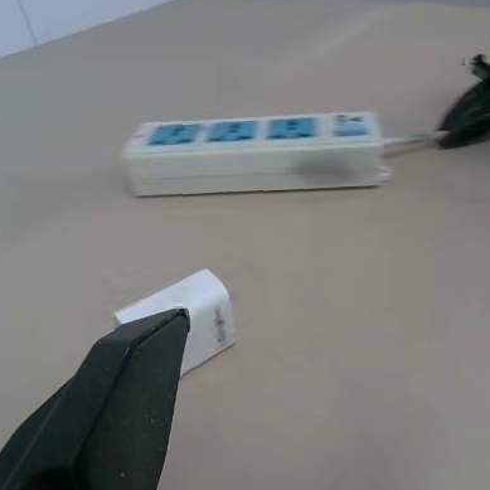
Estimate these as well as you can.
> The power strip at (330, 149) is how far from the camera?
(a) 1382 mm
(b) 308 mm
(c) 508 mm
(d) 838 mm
(b) 308 mm
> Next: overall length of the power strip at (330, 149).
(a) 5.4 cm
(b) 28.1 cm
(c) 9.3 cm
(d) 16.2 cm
(d) 16.2 cm
